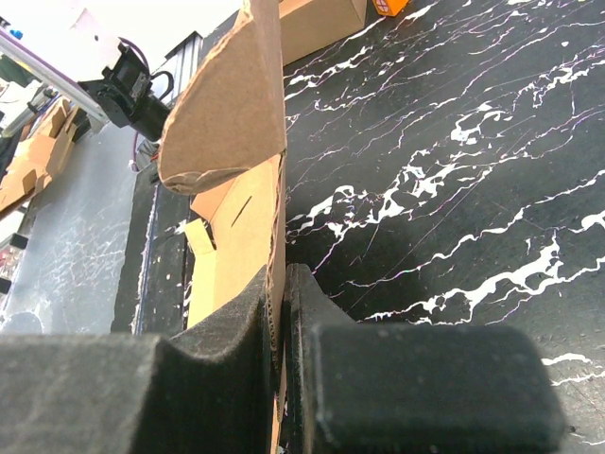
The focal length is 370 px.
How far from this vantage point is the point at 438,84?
34.2 cm

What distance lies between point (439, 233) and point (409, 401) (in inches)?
10.23

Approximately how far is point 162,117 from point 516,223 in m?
0.519

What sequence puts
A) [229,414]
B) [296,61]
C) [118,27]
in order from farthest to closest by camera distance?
[118,27], [296,61], [229,414]

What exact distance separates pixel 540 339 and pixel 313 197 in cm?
22.0

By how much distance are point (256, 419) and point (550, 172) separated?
25.4 cm

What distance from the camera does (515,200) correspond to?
0.831 ft

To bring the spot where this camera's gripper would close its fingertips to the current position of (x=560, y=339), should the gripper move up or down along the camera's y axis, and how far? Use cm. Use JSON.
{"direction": "down", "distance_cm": 4.3}

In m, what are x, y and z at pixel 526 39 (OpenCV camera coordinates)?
(0.188, -0.161, 0.310)

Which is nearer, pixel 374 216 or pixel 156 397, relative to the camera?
pixel 156 397

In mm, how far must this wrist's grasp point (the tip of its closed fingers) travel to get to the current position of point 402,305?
143

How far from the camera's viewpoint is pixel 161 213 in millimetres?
521

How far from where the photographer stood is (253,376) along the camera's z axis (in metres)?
0.084

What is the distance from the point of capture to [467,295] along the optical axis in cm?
24.2

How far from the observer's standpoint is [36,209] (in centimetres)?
86.5

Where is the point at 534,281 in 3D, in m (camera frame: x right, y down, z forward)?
(0.141, 0.031, 0.224)

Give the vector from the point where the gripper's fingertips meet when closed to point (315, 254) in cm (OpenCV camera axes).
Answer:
(1.9, 0.5, 18.0)

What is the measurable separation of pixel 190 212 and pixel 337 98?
0.232 m

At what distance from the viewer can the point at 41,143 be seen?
80.9 cm

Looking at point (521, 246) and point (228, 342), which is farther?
point (521, 246)

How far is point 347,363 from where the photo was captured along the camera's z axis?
35mm

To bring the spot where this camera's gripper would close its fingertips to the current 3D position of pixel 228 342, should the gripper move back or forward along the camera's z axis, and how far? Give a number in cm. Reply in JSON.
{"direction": "back", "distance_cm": 7.6}

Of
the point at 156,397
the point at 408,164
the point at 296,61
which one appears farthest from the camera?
the point at 296,61

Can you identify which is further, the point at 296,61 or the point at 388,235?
the point at 296,61

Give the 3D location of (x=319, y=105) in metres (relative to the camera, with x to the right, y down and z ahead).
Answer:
(0.018, -0.144, 0.429)

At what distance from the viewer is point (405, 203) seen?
0.989 ft

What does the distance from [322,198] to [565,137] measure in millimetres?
195
